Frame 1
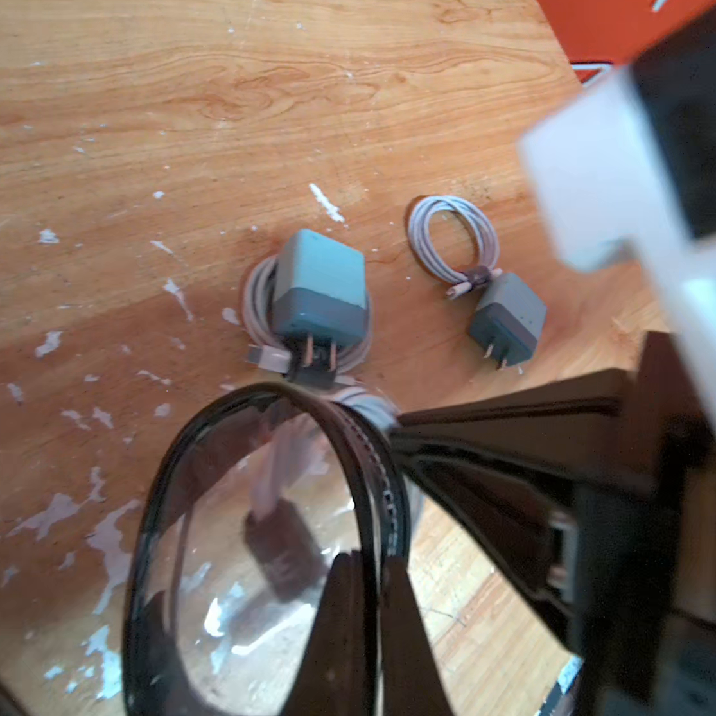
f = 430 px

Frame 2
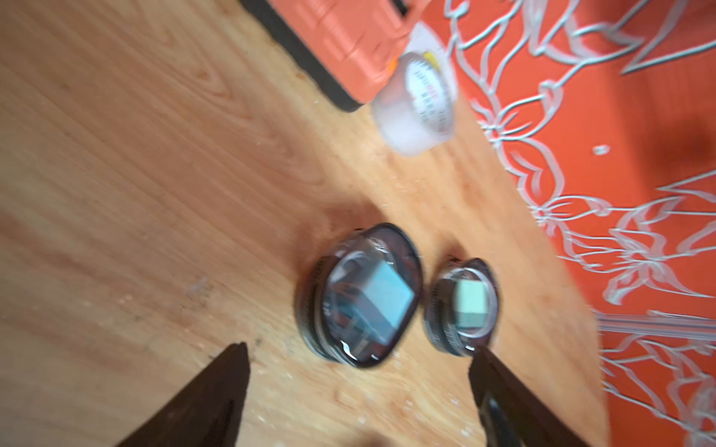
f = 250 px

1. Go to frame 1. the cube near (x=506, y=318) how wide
4.6 cm
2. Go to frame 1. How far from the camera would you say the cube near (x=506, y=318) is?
27.2 cm
